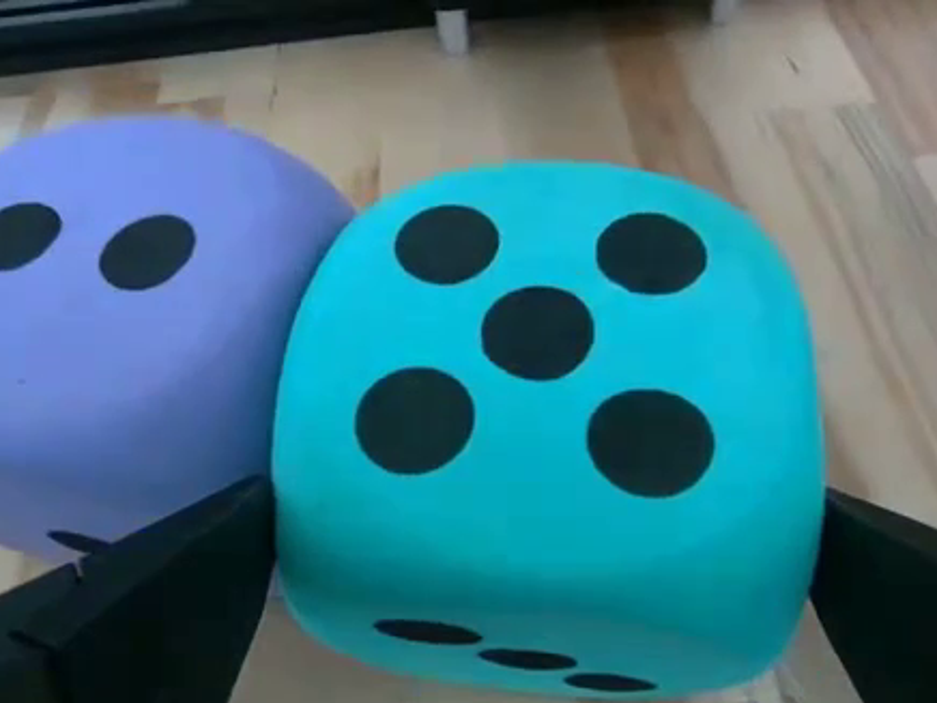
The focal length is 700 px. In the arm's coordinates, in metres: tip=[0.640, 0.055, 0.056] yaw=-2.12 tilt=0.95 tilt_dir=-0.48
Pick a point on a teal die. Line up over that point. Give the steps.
Teal die: pixel (538, 431)
Going straight down, the gripper lands at: (538, 507)
Error right in the image ≈ 0.001 m
Error up in the image ≈ 0.003 m
Image right, in the arm's axes = (cos(yaw), sin(yaw)) = (cos(-2.12), sin(-2.12)) = (-0.522, -0.853)
Image up, in the arm's axes = (-sin(yaw), cos(yaw)) = (0.853, -0.522)
Move = error right × image right + error up × image up = 0.001 × (-0.522, -0.853) + 0.003 × (0.853, -0.522) = (0.002, -0.002) m
Target = tip + move = (0.640, 0.055) + (0.002, -0.002) = (0.642, 0.053) m
Length of the move = √(0.002² + (-0.002)²) = 0.003 m
Lined up to begin with (within 0.02 m)? 0.003 < 0.02, so yes
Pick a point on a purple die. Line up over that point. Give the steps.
Purple die: pixel (44, 342)
Going straight down, the gripper lands at: (538, 507)
Error right in the image ≈ -0.078 m
Error up in the image ≈ 0.022 m
Image right, in the arm's axes = (cos(yaw), sin(yaw)) = (cos(-2.12), sin(-2.12)) = (-0.522, -0.853)
Image up, in the arm's axes = (-sin(yaw), cos(yaw)) = (0.853, -0.522)
Move = error right × image right + error up × image up = -0.078 × (-0.522, -0.853) + 0.022 × (0.853, -0.522) = (0.059, 0.055) m
Target = tip + move = (0.640, 0.055) + (0.059, 0.055) = (0.699, 0.110) m
Length of the move = √(0.059² + 0.055²) = 0.081 m
Lined up to begin with (within 0.02 m)? 0.081 ≥ 0.02, so no
